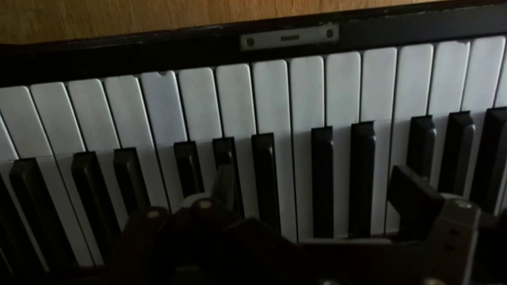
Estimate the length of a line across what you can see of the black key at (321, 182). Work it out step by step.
Physical size: about 1.5 cm
Endpoints: (312, 182), (332, 182)
Apparent size = 332 - 312 = 20 px
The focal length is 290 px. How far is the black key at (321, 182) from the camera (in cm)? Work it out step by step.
Distance = focal length * physical size / apparent size = 290 * 1.5 / 20 = 21.8 cm
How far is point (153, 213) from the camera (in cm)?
10.6
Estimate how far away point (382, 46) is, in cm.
20.4
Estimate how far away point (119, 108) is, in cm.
19.2
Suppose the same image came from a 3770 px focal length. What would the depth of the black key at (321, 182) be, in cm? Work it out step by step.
Distance = focal length * physical size / apparent size = 3770 * 1.5 / 20 = 282.8 cm
